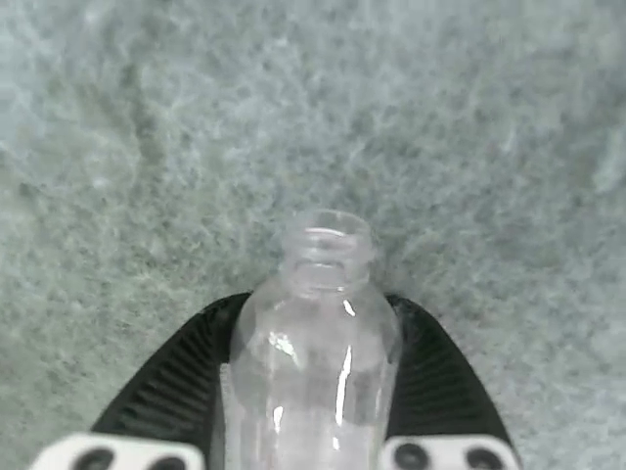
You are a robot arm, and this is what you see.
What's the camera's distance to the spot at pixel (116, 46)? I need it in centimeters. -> Roughly 9.5 centimeters
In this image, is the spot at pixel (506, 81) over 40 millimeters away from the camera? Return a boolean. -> True
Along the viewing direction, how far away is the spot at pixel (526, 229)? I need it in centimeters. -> Roughly 10.7 centimeters
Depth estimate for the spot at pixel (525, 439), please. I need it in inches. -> Roughly 5.5 inches
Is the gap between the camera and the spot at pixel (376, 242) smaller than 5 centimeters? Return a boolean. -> False
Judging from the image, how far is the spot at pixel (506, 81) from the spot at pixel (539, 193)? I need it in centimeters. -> Roughly 2.7 centimeters
